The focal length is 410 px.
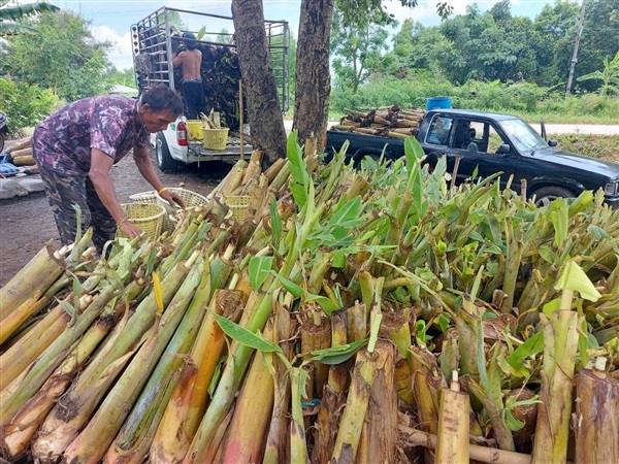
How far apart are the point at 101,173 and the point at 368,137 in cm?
533

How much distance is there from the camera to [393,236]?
142cm

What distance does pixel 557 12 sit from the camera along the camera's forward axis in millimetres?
27688

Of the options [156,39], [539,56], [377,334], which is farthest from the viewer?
[539,56]

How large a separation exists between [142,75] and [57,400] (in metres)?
9.65

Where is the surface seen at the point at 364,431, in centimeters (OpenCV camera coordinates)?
(13, 48, 99)

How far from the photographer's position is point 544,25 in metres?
27.2

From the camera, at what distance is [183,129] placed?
22.3 feet

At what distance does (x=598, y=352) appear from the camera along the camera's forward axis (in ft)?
3.50

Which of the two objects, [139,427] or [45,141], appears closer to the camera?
[139,427]

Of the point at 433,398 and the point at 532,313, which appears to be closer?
the point at 433,398

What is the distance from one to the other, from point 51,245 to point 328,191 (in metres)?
1.35

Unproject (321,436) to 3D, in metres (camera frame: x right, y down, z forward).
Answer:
(0.03, 0.53, 1.06)

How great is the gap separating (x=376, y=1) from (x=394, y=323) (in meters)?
6.26

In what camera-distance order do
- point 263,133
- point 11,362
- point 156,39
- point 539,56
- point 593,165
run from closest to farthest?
point 11,362, point 263,133, point 593,165, point 156,39, point 539,56

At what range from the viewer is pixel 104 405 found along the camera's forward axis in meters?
1.17

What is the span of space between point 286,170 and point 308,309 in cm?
186

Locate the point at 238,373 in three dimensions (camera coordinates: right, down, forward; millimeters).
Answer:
(-202, 406, 1166)

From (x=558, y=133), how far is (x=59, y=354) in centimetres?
1461

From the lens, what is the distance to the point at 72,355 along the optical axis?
131 cm

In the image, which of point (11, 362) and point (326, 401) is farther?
point (11, 362)

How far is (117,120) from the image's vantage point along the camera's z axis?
2729mm

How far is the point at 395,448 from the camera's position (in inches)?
39.6
